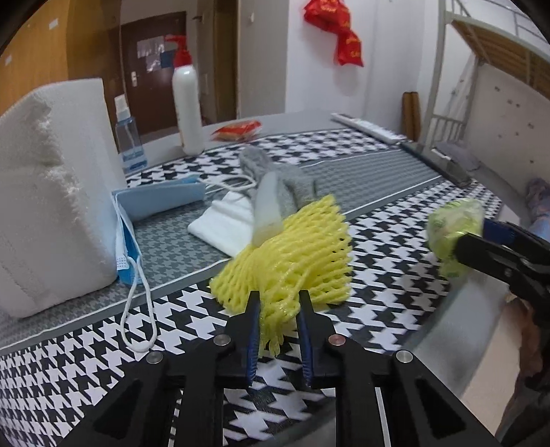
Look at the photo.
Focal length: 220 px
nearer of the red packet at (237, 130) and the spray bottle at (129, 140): the spray bottle
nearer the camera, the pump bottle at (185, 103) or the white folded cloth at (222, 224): the white folded cloth
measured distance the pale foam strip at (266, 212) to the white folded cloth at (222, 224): 0.051 m
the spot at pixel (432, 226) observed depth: 0.118 m
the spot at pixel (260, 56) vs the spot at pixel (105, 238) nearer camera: the spot at pixel (105, 238)
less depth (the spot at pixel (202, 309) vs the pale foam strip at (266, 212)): the spot at pixel (202, 309)
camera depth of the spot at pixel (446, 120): 1.151 m
